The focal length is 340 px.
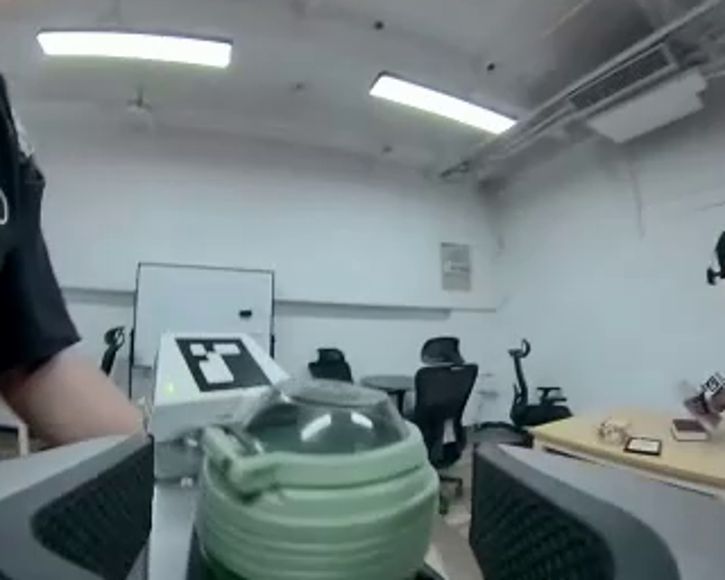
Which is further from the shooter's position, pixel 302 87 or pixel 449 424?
pixel 302 87

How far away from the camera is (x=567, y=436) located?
151.4cm

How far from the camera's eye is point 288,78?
8.857 feet

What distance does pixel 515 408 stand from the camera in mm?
3244

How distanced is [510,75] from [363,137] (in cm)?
152.6

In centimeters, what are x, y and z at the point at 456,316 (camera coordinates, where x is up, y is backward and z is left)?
(-31.2, -411.8, -113.6)

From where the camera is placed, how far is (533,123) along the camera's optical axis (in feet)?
9.921

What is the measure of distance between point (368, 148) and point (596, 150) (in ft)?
7.730

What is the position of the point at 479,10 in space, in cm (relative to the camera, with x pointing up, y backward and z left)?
(203.8, -208.5, -92.3)

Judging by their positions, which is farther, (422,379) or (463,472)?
(463,472)

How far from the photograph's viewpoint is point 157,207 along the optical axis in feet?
9.172

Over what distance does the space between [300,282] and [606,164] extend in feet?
10.719

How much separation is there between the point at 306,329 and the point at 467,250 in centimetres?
222.7

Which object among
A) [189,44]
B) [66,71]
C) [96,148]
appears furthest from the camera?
[96,148]

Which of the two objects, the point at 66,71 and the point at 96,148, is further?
the point at 96,148

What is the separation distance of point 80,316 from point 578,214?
4955 millimetres

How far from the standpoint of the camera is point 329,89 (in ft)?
9.514

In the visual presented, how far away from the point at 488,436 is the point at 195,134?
4.627 m

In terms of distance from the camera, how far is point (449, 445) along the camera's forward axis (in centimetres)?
226.1

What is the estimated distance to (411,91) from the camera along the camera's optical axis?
2.183 meters

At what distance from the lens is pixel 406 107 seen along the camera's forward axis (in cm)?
318.3

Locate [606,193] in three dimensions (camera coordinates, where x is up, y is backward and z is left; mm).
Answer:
(921, -3018, -2411)

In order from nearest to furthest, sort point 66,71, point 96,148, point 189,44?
point 189,44 → point 66,71 → point 96,148
